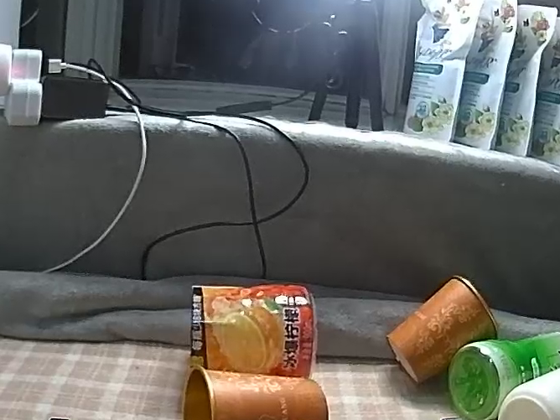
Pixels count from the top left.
Question: I'm curious how wide the orange-gold cup near <443, 327> is.
Answer: 52 mm

Question: Which has the lower depth value, the grey cushion or the orange-print cup near <258, 331>?
Answer: The orange-print cup

Question: Camera-to-orange-gold cup near <443, 327> range?
Answer: 418 mm

